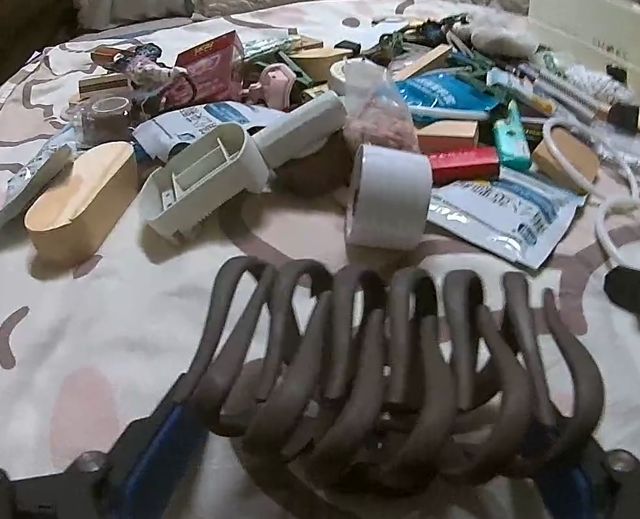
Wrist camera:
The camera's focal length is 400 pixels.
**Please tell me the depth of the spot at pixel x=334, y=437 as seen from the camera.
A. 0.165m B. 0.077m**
B

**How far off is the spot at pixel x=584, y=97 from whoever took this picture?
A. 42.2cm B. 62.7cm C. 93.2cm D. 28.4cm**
D

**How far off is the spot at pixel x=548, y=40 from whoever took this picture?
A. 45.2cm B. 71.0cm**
A

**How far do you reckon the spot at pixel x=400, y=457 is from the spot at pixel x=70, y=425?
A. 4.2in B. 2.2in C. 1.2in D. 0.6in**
A

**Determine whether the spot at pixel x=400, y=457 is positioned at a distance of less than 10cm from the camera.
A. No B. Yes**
B

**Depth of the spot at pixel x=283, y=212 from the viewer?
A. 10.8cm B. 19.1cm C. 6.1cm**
B

